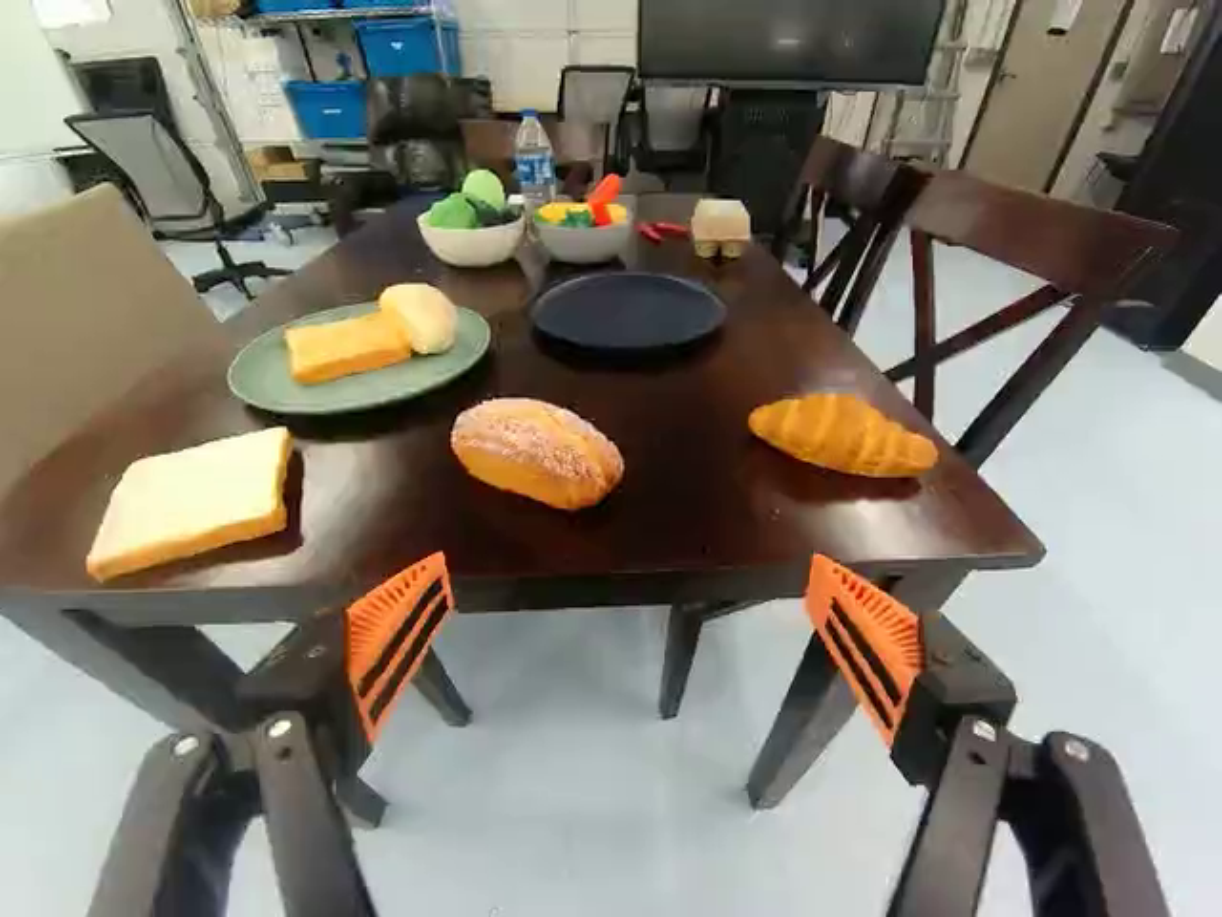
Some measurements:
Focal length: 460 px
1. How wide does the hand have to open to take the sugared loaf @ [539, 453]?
2.6 in
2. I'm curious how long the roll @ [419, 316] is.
3.2 in
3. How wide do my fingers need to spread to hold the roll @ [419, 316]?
2.2 in
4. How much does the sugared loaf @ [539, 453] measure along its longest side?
4.9 in
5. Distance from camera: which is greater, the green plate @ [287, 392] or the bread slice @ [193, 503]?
the green plate
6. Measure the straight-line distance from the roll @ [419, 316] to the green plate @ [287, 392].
5.6 in
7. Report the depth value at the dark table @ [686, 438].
15.6 in
